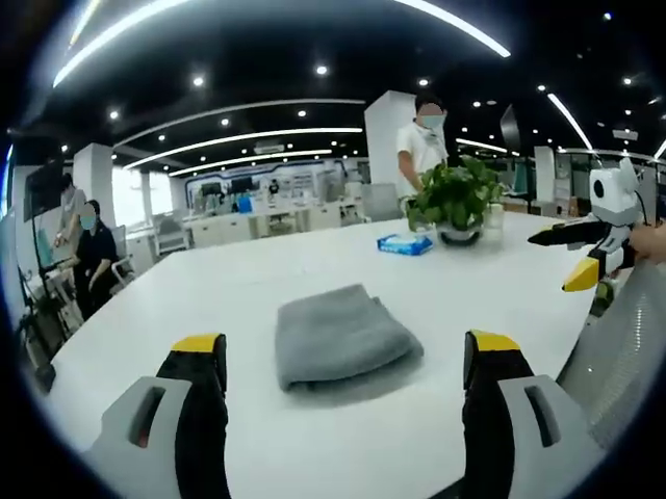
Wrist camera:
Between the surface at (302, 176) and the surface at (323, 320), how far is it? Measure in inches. I'd say 243.3 in.
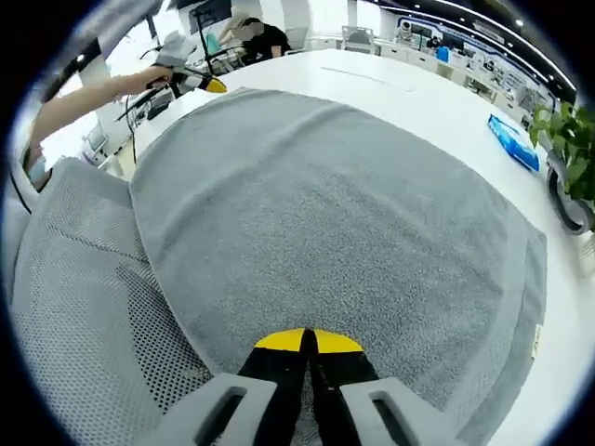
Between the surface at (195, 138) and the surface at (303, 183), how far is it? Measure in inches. I'd say 9.2 in.
